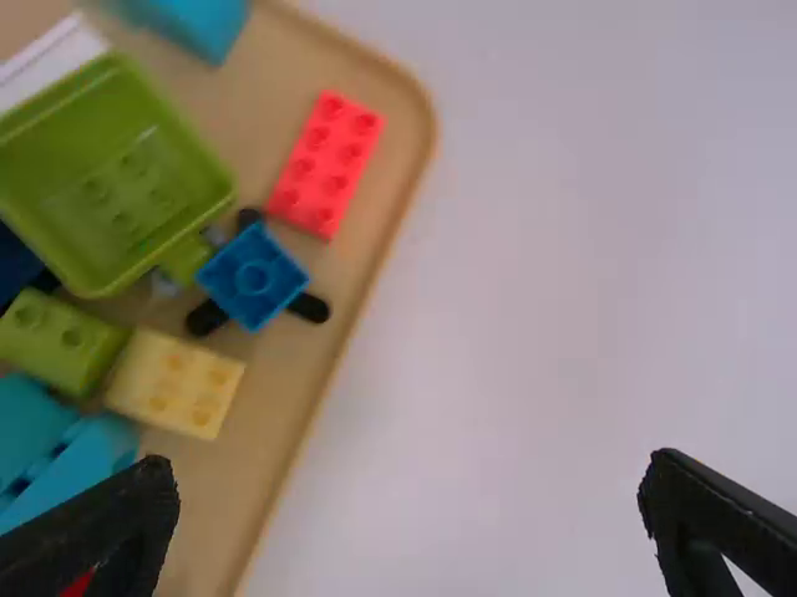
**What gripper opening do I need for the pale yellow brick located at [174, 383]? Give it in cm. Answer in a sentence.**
The span of the pale yellow brick located at [174, 383] from edge to edge is 4.5 cm.

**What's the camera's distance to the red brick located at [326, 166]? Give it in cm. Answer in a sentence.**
Along the camera's viewing axis, the red brick located at [326, 166] is 21.4 cm out.

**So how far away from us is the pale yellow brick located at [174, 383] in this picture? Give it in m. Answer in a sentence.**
The pale yellow brick located at [174, 383] is at a depth of 0.185 m.

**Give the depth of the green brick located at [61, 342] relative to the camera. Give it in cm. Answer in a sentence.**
The depth of the green brick located at [61, 342] is 16.7 cm.

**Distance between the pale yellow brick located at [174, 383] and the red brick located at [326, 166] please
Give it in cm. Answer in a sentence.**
The Euclidean distance from the pale yellow brick located at [174, 383] to the red brick located at [326, 166] measures 11.0 cm.

